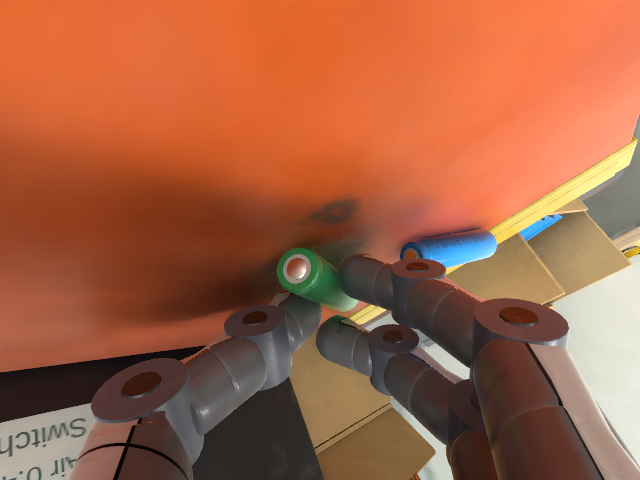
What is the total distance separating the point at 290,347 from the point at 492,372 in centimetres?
6.1

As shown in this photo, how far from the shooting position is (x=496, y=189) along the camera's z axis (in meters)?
0.132

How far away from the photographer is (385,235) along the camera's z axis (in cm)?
12.8

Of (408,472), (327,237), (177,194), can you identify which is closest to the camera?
(177,194)

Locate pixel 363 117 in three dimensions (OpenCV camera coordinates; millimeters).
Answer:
(9, -24, 69)

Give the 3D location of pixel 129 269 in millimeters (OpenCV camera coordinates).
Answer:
(-45, 7, 82)

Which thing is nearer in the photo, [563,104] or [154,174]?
[154,174]

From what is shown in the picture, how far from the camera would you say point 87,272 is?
77mm

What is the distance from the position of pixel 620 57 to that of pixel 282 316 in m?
0.112

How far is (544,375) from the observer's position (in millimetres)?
56

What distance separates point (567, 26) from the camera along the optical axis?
0.070m

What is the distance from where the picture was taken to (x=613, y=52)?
0.278 ft

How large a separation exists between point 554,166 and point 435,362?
9.4 centimetres

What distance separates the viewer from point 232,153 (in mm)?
64

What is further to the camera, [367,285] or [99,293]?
[367,285]

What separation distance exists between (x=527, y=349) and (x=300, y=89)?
0.201 ft

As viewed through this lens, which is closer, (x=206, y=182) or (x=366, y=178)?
(x=206, y=182)

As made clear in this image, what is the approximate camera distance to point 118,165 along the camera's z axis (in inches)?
2.21

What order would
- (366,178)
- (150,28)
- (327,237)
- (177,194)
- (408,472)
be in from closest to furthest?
(150,28) < (177,194) < (366,178) < (327,237) < (408,472)

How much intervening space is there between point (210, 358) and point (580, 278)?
329 millimetres

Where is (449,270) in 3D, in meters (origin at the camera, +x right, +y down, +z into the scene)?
(0.080, 0.019, 0.214)

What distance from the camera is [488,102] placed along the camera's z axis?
0.268ft

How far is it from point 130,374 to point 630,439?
69.63 inches
